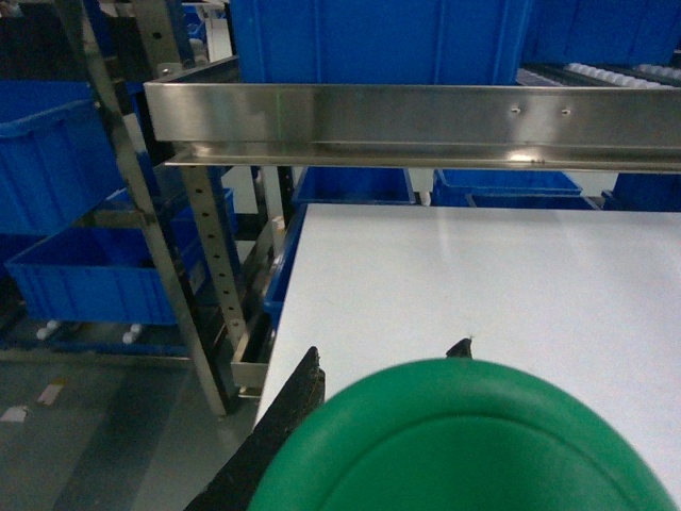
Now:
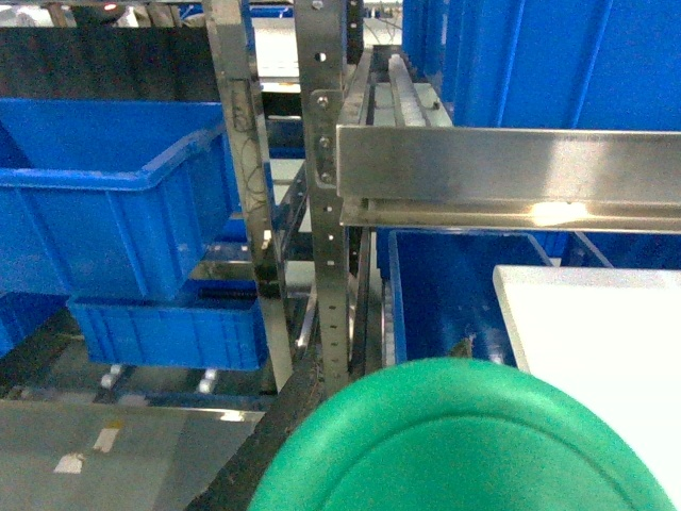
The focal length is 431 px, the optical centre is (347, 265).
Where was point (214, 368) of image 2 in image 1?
[139, 323]
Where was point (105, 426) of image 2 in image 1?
[51, 381]
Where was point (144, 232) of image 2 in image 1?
[18, 174]
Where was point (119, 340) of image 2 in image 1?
[53, 296]
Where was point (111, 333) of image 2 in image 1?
[46, 290]
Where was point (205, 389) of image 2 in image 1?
[128, 339]
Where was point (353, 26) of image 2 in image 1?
hidden
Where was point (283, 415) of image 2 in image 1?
on the gripper
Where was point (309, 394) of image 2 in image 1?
on the gripper
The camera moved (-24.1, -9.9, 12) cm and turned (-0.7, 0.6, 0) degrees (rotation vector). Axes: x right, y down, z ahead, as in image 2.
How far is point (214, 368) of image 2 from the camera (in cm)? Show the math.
Same point in image 1: (139, 323)
Lens distortion: small
Without the rotation = (139, 323) rotated by (0.7, -0.6, 0) degrees = (134, 318)
Disparity in x = 134 - 214 = -80 px
Pixels from centre = 134 - 347 = -213 px
Depth = (focal length * move right - pixels from centre * move ahead) / disparity = (431 * (-24.1) - (-213) * 12) / (-80) = (-10387.1 - (-2556)) / (-80) = -7831.1 / (-80) = 97.9 cm
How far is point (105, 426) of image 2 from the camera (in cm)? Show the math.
Same point in image 1: (51, 381)
Lens distortion: small
Without the rotation = (51, 381) rotated by (0.7, -0.6, 0) degrees = (45, 376)
Disparity in x = 45 - 105 = -60 px
Pixels from centre = 45 - 347 = -302 px
Depth = (focal length * move right - pixels from centre * move ahead) / disparity = (431 * (-24.1) - (-302) * 12) / (-60) = (-10387.1 - (-3624)) / (-60) = -6763.1 / (-60) = 112.7 cm
